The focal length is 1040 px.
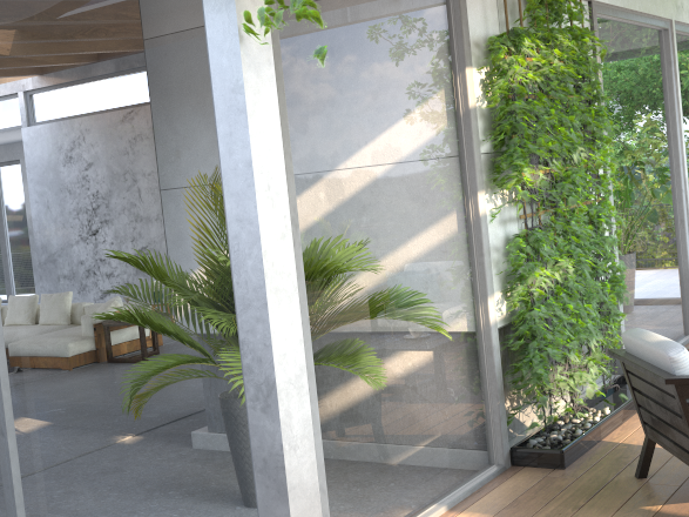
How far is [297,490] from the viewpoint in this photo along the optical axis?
3.98 m

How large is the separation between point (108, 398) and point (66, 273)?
589 mm

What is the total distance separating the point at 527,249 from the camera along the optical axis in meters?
5.60

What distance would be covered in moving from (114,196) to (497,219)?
2267mm

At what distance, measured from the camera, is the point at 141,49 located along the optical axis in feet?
13.7

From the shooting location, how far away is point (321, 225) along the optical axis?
14.1ft

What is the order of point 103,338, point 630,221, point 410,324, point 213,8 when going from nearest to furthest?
point 213,8 < point 103,338 < point 410,324 < point 630,221

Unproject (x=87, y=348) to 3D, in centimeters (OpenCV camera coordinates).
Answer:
(-114, 40, 455)

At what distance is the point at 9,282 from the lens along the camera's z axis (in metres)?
4.78

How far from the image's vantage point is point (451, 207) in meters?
5.32

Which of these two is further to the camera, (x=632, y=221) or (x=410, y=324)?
(x=632, y=221)

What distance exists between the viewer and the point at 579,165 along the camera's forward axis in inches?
253

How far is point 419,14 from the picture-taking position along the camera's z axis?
5.13 meters

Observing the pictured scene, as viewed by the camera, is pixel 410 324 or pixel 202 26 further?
pixel 410 324

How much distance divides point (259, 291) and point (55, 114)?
1.36 meters

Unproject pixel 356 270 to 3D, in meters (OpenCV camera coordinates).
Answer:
(0.05, 0.05, 4.52)

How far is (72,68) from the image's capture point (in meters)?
4.41

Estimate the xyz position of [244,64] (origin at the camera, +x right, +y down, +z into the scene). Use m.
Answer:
(-0.37, -0.72, 3.82)

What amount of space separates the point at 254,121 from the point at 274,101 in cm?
16

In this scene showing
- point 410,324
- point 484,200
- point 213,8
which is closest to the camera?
point 213,8

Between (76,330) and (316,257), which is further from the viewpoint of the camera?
(76,330)

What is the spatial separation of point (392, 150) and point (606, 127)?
7.38 feet

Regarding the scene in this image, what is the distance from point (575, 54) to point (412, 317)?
7.96 feet
